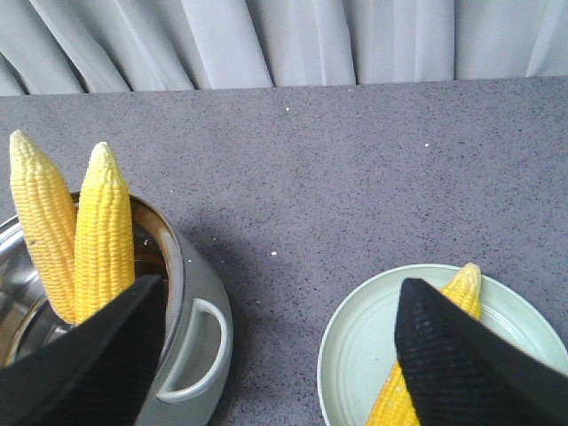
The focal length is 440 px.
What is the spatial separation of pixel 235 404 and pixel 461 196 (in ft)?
1.008

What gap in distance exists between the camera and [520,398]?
0.216 ft

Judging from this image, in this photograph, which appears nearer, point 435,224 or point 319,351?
point 319,351

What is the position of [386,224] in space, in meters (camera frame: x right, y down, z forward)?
(0.110, 0.027, 0.471)

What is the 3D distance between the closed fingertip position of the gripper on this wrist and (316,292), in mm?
331

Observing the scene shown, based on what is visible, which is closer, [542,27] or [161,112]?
[542,27]

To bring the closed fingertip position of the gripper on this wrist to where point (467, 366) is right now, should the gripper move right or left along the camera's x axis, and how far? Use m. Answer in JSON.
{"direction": "right", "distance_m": 0.034}

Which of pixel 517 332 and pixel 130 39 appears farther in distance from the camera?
pixel 130 39

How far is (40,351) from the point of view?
0.260ft

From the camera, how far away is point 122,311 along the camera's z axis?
93 millimetres

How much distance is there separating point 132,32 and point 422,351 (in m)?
0.622

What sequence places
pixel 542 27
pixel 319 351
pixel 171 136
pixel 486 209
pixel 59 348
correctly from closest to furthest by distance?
pixel 59 348 → pixel 319 351 → pixel 486 209 → pixel 542 27 → pixel 171 136

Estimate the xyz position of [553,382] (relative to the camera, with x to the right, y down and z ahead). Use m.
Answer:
(0.043, 0.030, 0.071)

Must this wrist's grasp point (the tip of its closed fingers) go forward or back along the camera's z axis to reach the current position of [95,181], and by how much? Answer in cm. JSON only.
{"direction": "forward", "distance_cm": 23.1}

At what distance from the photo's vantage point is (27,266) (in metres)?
0.413

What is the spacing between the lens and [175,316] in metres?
0.308

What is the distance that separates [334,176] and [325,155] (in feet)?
0.122

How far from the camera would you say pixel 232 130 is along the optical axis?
2.031 feet

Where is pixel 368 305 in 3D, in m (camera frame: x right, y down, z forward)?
(0.078, 0.098, 0.404)

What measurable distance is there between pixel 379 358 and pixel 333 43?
387 millimetres

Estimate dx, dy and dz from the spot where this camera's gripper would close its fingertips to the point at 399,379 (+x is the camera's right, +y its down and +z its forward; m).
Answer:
(0.088, 0.107, 0.217)

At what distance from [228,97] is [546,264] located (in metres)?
0.467

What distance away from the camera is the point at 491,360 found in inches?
3.07

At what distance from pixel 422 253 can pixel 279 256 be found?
14.8 centimetres

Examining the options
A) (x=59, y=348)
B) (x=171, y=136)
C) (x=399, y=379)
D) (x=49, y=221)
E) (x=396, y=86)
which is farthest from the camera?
(x=171, y=136)

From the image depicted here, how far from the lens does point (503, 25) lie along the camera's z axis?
1.702 feet

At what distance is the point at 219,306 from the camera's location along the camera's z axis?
370 mm
